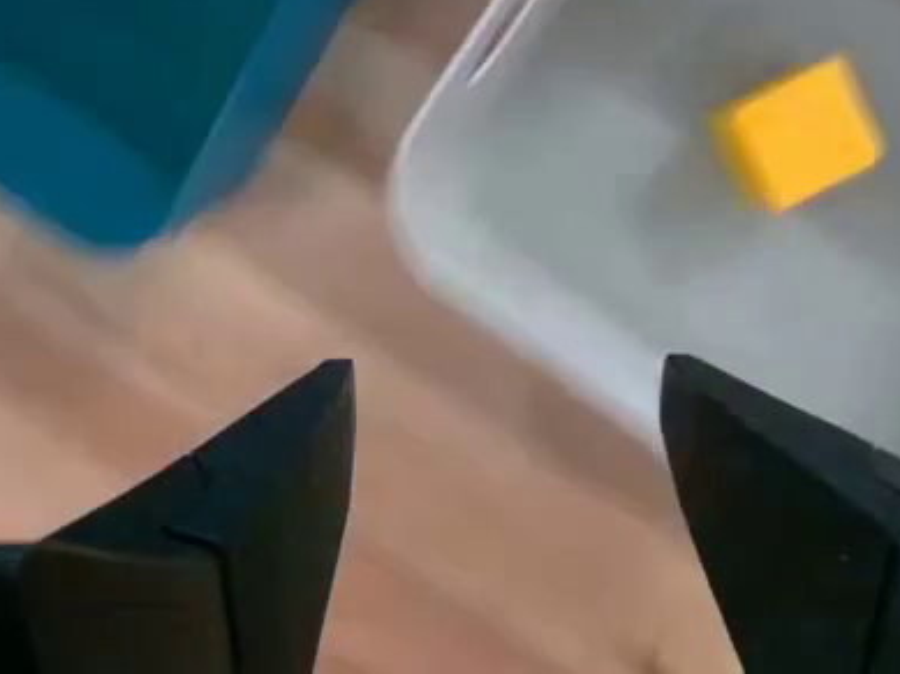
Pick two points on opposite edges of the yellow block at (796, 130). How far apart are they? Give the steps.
True size ≈ 3.2 cm
Edge pixels: (772, 81), (826, 189)
Size in the image = √((826 - 772)² + (189 - 81)²) = 121 px
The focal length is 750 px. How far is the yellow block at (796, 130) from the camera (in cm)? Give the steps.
Distance = focal length · true size / size in the image = 750 · 3.2 / 121 = 19.8 cm
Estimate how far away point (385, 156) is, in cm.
24.3
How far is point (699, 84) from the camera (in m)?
0.228
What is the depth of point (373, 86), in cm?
24.0
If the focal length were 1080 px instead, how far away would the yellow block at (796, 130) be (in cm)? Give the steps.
Distance = focal length · true size / size in the image = 1080 · 3.2 / 121 = 28.6 cm
